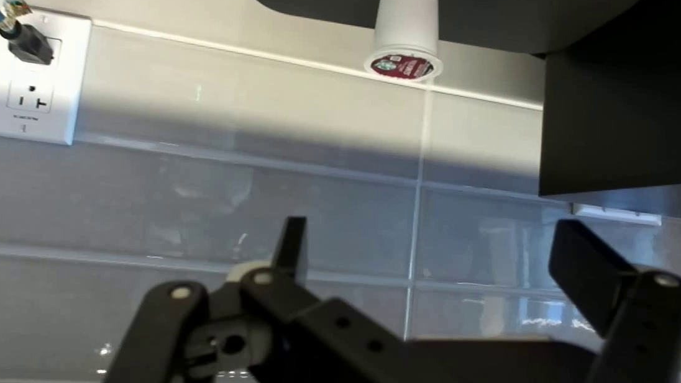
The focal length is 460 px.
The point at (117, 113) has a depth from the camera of 41.2 centimetres.
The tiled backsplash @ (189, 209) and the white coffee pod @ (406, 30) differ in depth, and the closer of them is the white coffee pod.
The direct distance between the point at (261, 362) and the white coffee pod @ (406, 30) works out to 21.8 centimetres.
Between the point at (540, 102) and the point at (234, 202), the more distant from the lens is the point at (540, 102).
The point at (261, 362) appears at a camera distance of 11.6 centimetres.
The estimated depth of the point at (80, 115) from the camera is 40.4 centimetres.
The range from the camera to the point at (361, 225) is 46.4 centimetres.
